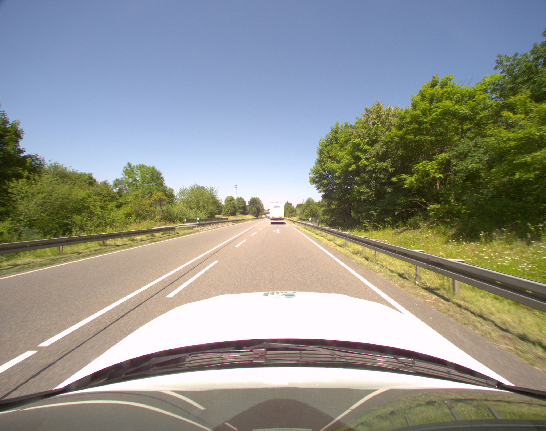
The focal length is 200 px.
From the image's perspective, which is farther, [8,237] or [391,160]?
[391,160]

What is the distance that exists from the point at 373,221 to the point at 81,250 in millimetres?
17062

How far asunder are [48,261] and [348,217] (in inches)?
874

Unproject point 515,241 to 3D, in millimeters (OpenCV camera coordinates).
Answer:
(7601, 867, 6514)

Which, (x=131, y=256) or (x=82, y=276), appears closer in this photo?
(x=82, y=276)

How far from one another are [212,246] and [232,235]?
21.0 ft

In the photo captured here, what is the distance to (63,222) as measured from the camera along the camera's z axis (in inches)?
469

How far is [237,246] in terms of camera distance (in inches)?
403

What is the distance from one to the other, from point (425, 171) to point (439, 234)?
394 centimetres

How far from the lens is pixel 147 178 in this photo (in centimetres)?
3547

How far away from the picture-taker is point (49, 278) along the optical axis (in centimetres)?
512

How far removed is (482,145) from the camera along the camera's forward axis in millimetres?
7058

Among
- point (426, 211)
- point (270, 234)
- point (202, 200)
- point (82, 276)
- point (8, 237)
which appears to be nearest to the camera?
point (82, 276)

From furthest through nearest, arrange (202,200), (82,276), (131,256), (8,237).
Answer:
(202,200), (8,237), (131,256), (82,276)

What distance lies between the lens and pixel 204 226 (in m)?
25.6

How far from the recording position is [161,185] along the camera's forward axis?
37520 millimetres

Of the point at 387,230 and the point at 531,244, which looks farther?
the point at 387,230

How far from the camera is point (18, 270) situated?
19.0 ft

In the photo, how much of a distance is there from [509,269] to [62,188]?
20117 millimetres

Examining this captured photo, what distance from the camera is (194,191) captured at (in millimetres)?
41337

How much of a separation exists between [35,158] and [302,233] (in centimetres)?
2034

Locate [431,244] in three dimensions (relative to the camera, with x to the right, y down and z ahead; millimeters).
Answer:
(6381, 1205, 8401)

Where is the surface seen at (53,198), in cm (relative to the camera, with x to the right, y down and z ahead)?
(-1295, -93, 1183)
